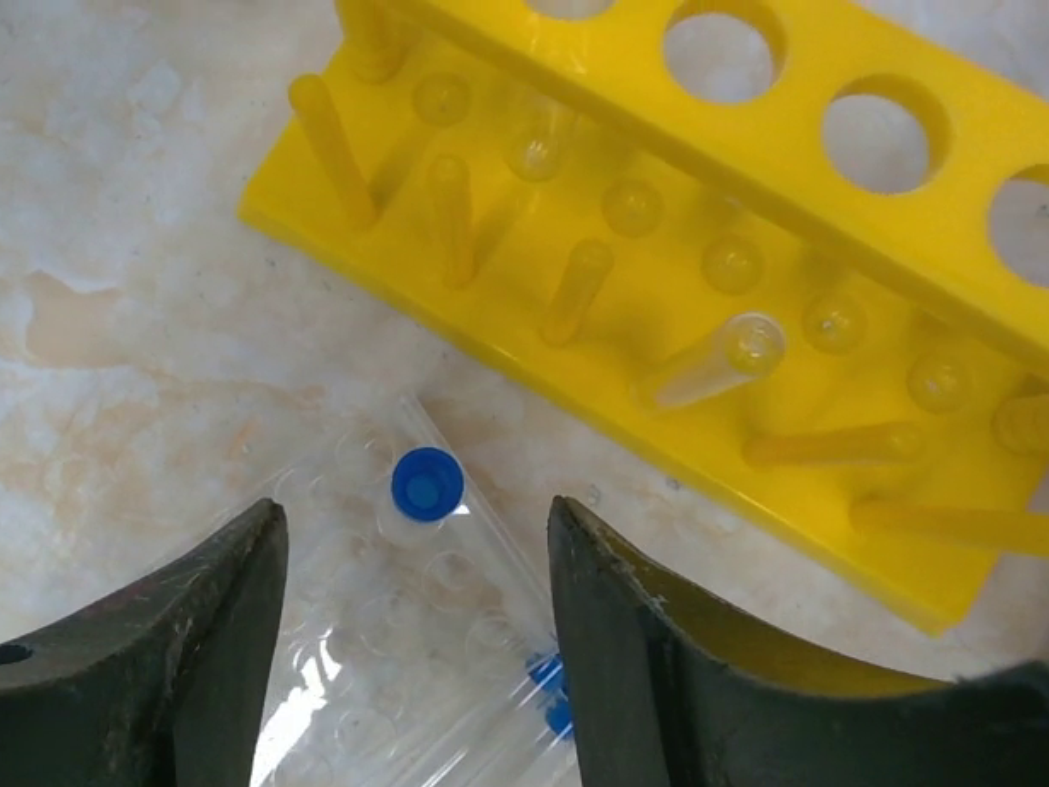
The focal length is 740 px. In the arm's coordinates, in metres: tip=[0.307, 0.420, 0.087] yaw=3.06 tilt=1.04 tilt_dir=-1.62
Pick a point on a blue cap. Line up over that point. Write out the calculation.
Blue cap: at (425, 473)
Spot straight below the gripper: (419, 516)
Offset right in the picture ≈ 0.003 m
Offset up in the picture ≈ 0.006 m
Picture right, in the arm's axes = (cos(yaw), sin(yaw)) = (cos(3.06), sin(3.06)) = (-0.997, 0.082)
Picture up, in the arm's axes = (-sin(yaw), cos(yaw)) = (-0.082, -0.997)
Move = offset right × picture right + offset up × picture up = 0.003 × (-0.997, 0.082) + 0.006 × (-0.082, -0.997) = (-0.003, -0.006) m
Target = tip + move = (0.307, 0.420) + (-0.003, -0.006) = (0.304, 0.414) m
Distance to move = √((-0.003)² + (-0.006)²) = 0.007 m
Lined up to begin with (within 0.02 m)? 0.007 < 0.02, so yes
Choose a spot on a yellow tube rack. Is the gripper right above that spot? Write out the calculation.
Yellow tube rack: at (500, 171)
Spot straight below the gripper: (419, 516)
Offset right in the picture ≈ 0.019 m
Offset up in the picture ≈ 0.098 m
Picture right, in the arm's axes = (cos(yaw), sin(yaw)) = (cos(3.06), sin(3.06)) = (-0.997, 0.082)
Picture up, in the arm's axes = (-sin(yaw), cos(yaw)) = (-0.082, -0.997)
Move = offset right × picture right + offset up × picture up = 0.019 × (-0.997, 0.082) + 0.098 × (-0.082, -0.997) = (-0.027, -0.096) m
Target = tip + move = (0.307, 0.420) + (-0.027, -0.096) = (0.280, 0.324) m
Distance to move = √((-0.027)² + (-0.096)²) = 0.100 m
Lined up (within 0.02 m)? 0.100 ≥ 0.02, so no
